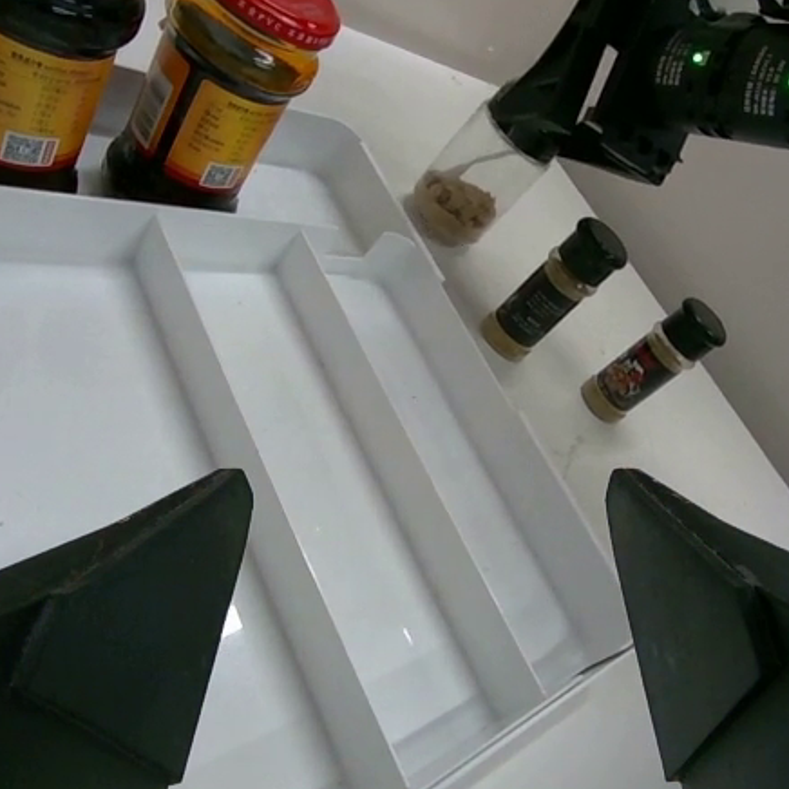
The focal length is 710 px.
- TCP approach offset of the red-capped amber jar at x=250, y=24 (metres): 0.21
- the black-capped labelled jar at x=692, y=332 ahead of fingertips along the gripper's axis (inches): 10
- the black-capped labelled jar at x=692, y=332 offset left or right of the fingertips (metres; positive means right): +0.17
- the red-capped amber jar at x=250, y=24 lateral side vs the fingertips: left
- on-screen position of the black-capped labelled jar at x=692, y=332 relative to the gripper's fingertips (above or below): above
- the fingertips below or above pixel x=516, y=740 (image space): above
